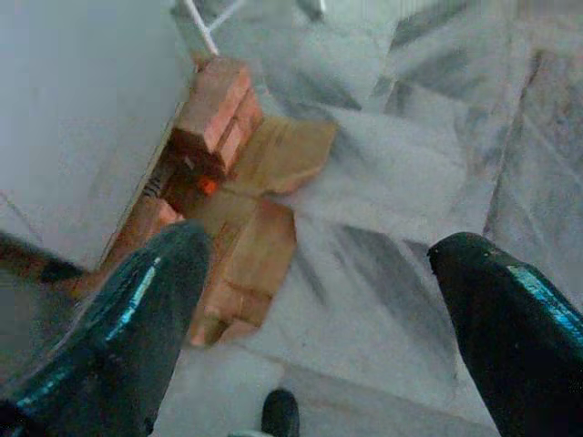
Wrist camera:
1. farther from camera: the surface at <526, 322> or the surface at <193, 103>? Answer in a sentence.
My answer is the surface at <193, 103>.
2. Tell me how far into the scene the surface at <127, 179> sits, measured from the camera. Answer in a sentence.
It's roughly 23.7 inches from the lens.
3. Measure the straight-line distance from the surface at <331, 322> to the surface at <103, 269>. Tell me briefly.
Just about 16.9 inches.
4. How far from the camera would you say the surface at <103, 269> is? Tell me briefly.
Depth: 23.8 inches.
